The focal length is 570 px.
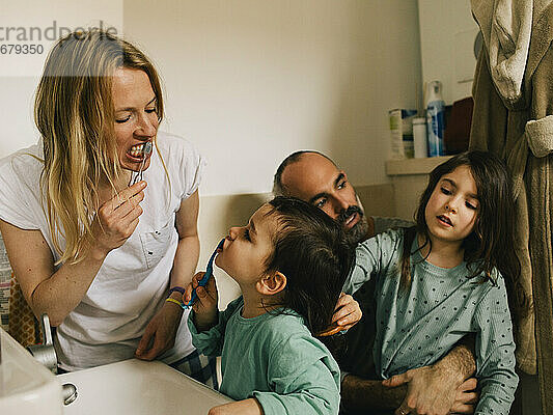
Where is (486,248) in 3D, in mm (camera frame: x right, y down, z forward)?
(403, 79, 1101)

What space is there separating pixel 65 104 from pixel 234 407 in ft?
1.63

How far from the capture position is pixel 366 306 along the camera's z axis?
1.27 m

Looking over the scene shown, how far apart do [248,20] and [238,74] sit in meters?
0.10

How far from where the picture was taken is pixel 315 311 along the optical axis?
2.89 ft

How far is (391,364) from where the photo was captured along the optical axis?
115 cm

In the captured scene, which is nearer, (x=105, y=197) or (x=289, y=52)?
(x=105, y=197)

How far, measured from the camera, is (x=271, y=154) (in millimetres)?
1198

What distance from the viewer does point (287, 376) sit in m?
0.76

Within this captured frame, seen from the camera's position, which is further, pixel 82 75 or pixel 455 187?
pixel 455 187

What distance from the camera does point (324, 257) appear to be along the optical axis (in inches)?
34.1

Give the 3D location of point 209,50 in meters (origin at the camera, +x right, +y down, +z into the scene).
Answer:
(-0.13, -0.29, 1.07)

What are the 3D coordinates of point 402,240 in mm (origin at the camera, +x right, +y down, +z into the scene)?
(260, 68, 1184)

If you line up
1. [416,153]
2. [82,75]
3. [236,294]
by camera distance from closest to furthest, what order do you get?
[82,75] → [236,294] → [416,153]

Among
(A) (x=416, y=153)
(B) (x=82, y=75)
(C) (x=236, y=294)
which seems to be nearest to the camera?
(B) (x=82, y=75)

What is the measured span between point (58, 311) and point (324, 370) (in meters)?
0.42

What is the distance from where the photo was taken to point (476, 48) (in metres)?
1.35

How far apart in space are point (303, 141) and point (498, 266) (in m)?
0.47

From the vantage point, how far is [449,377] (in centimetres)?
110

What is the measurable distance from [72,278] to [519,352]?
0.85 meters

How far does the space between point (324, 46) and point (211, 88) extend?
29cm

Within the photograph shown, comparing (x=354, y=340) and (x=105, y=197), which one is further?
(x=354, y=340)

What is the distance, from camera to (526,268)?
111 cm
